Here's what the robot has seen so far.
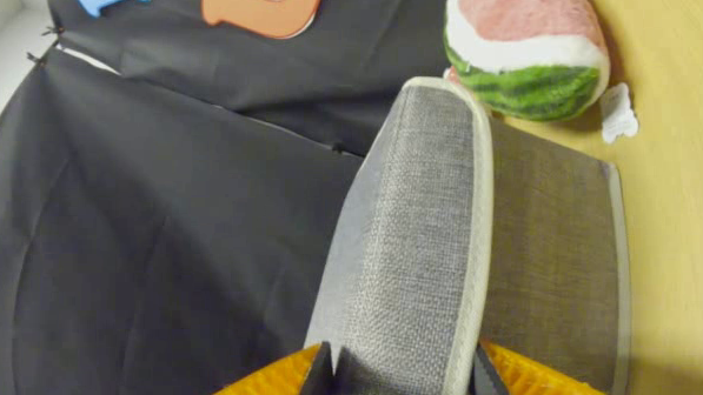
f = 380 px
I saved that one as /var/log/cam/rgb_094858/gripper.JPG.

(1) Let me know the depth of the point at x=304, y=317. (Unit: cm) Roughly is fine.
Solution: approximately 101 centimeters
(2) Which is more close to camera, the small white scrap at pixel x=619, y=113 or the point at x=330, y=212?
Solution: the small white scrap at pixel x=619, y=113
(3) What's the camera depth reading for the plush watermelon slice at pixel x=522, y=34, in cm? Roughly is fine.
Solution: approximately 26 centimeters
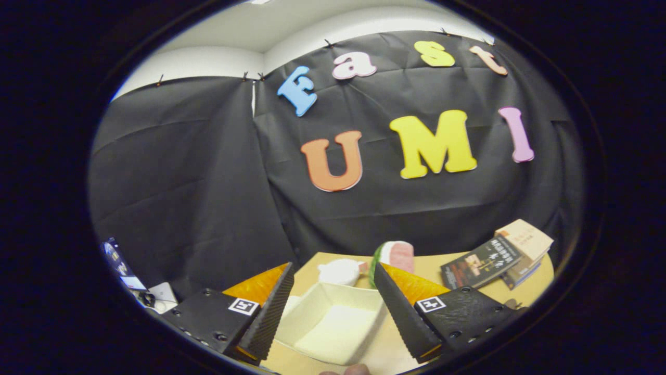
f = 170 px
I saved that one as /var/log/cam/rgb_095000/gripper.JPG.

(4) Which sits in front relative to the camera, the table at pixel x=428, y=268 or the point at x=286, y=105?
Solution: the table at pixel x=428, y=268
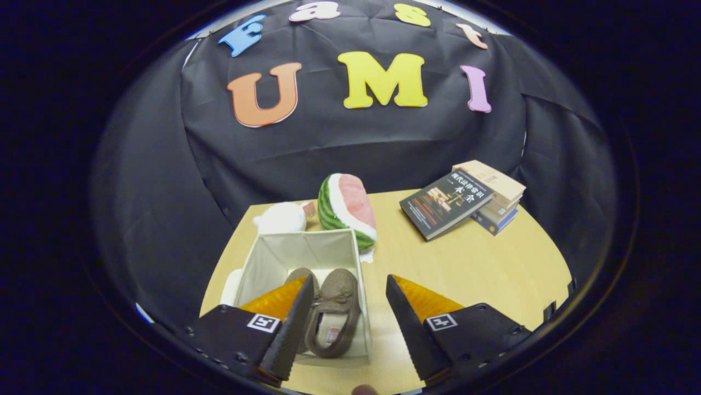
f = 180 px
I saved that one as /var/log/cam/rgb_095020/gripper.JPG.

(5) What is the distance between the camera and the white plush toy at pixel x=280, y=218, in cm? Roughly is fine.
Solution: approximately 45 centimeters
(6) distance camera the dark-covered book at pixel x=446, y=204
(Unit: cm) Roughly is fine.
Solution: approximately 48 centimeters
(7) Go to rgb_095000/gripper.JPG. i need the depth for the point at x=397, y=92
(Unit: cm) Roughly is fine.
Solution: approximately 62 centimeters
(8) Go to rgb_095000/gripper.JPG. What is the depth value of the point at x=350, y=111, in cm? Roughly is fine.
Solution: approximately 75 centimeters
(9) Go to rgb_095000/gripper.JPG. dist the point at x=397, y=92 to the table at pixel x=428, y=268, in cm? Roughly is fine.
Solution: approximately 89 centimeters
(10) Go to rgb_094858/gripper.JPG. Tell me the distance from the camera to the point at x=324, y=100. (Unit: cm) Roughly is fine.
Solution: approximately 95 centimeters
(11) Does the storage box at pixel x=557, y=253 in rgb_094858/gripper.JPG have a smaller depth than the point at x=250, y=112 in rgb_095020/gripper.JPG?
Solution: yes
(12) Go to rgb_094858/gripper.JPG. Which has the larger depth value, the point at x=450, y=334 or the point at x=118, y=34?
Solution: the point at x=118, y=34
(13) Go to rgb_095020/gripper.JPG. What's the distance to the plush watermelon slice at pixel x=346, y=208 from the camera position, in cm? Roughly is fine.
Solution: approximately 43 centimeters
